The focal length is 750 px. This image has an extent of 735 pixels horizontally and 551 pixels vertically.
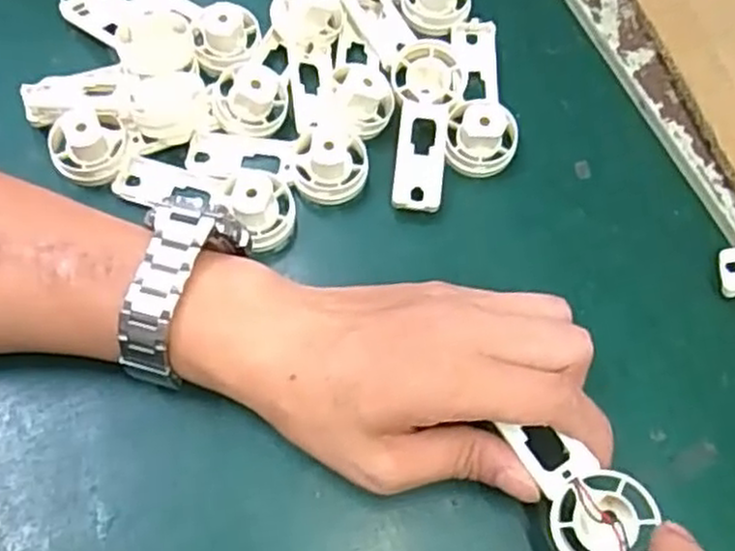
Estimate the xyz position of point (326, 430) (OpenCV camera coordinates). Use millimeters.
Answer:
(-16, 62, 299)

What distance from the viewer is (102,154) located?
1.254 feet

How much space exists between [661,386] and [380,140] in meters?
0.186

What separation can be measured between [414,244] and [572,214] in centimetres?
8.6

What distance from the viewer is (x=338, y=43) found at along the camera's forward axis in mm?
425

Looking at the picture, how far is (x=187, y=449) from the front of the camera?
338mm

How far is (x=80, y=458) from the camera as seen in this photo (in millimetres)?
334

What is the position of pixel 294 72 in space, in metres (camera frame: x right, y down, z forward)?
(-0.041, -0.114, 0.422)

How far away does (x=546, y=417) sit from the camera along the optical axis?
11.21 inches

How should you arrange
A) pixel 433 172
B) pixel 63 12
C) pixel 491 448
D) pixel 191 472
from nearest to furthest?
1. pixel 491 448
2. pixel 191 472
3. pixel 433 172
4. pixel 63 12

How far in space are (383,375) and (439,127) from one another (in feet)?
0.518

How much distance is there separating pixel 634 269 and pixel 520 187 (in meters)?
0.072

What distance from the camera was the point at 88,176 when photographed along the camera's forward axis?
38.2 centimetres

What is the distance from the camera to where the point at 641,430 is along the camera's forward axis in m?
0.352

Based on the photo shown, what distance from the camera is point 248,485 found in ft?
1.094

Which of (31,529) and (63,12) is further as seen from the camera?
(63,12)

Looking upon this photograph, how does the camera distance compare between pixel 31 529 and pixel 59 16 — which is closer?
pixel 31 529

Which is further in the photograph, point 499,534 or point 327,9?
point 327,9

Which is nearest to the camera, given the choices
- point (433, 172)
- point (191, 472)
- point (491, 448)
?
point (491, 448)

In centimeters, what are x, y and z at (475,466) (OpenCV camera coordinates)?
(4.3, 7.7, 30.5)

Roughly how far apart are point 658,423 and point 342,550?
0.517 feet

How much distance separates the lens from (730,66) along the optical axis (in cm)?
43.3

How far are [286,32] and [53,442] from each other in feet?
0.794
